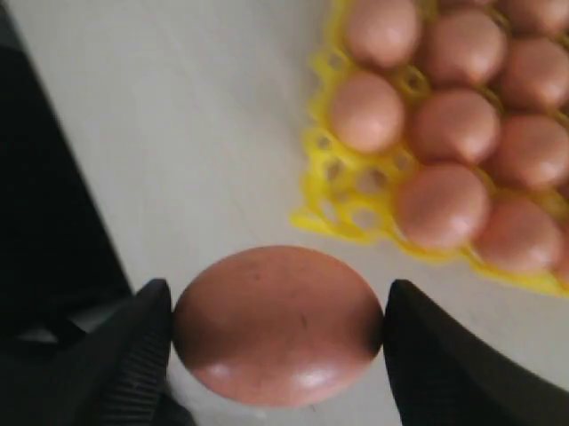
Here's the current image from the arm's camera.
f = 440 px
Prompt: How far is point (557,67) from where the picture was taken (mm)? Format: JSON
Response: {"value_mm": 254}

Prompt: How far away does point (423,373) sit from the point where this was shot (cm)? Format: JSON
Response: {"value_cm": 9}

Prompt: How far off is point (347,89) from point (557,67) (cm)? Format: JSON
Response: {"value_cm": 12}

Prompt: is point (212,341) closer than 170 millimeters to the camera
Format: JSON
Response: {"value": true}

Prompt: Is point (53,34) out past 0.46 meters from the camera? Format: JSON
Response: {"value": false}

